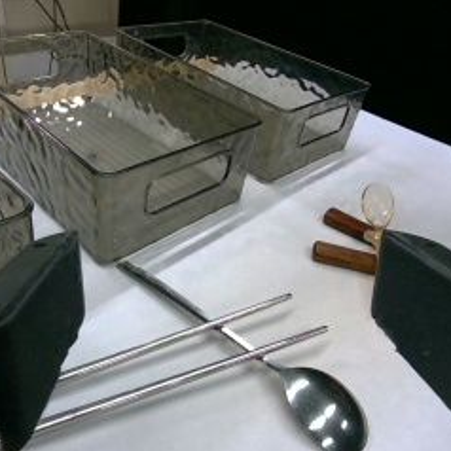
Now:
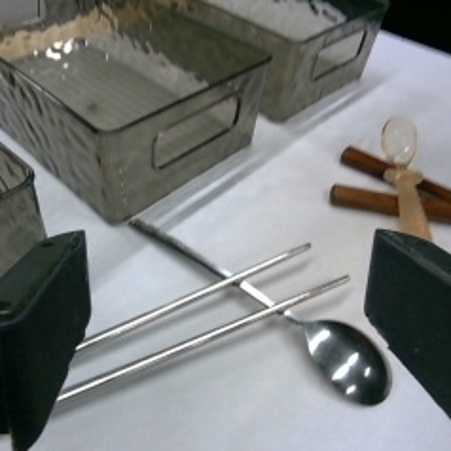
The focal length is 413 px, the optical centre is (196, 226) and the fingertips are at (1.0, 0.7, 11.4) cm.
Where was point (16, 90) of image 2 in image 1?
[23, 133]
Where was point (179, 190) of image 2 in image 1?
[168, 237]
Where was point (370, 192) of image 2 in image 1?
[350, 250]
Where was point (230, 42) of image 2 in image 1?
[224, 107]
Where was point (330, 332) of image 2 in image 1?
[308, 380]
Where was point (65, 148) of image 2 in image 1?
[63, 189]
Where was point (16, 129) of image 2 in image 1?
[18, 170]
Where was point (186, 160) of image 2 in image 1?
[177, 208]
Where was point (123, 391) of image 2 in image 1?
[97, 427]
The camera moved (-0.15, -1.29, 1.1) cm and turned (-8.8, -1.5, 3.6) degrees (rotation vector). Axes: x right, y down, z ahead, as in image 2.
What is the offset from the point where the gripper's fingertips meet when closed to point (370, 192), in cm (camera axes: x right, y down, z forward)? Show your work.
In image 1: (350, 250)
Lens distortion: small
Corrected for the turn = (350, 250) rotated by (8.8, 1.5, -3.6) degrees = (362, 176)
Parallax in y = 176 - 192 = -16 px
Pixels from centre = 176 - 226 = -50 px
Depth = (focal length × move down - pixels from centre × move ahead) / parallax = (413 × (-1.29) - (-50) × 1.1) / (-16) = (-532.77 - (-55)) / (-16) = -477.77 / (-16) = 29.9 cm
Right of the camera = (x - centre x) × depth / focal length = (370 - 196) × 29.9 / 413 = 12.6 cm
Down from the camera = (y - centre y) × depth / focal length = (192 - 226) × 29.9 / 413 = -2.5 cm
From the fingertips = (right, down, depth) - fingertips = (12.6, -2.5, 29.9) - (1.0, 0.7, 11.4) = (11.6, -3.2, 18.5) cm
Between the fingers? no
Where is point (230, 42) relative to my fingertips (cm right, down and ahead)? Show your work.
In image 1: (224, 107)
Lens distortion: small, but the point shifts too little to triangulate reliably
Depth ≈ 31.6 cm
Right of the camera = (x - centre x) × depth / focal length = (230 - 196) × 31.6 / 413 = 2.6 cm
Down from the camera = (y - centre y) × depth / focal length = (42 - 226) × 31.6 / 413 = -14.1 cm
From the fingertips = (right, down, depth) - fingertips = (2.6, -14.1, 31.6) - (1.0, 0.7, 11.4) = (1.6, -14.8, 20.2) cm
Between the fingers? no
